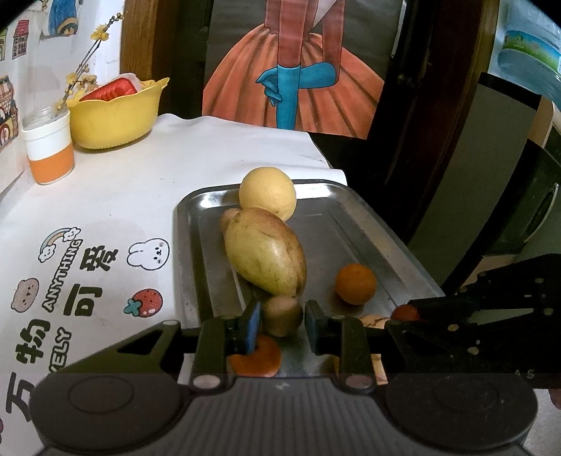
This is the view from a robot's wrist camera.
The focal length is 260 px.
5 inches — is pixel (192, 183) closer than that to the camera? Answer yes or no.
No
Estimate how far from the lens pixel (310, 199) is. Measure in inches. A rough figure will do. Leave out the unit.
12
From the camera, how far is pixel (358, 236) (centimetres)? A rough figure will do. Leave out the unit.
26
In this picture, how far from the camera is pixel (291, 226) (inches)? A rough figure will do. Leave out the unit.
10
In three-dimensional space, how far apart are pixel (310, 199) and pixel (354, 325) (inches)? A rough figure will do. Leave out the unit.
9
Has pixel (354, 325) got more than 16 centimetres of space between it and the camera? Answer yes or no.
No
